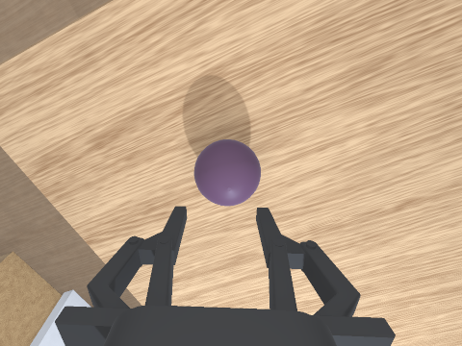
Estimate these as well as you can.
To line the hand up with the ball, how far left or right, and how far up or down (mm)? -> Right 5 millimeters and up 3 millimeters
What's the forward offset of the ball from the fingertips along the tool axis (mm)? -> Around 57 millimeters
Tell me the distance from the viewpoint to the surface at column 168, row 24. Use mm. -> Around 199 millimeters
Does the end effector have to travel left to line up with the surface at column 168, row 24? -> Yes
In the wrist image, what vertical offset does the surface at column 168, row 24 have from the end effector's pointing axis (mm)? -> Up 121 millimeters
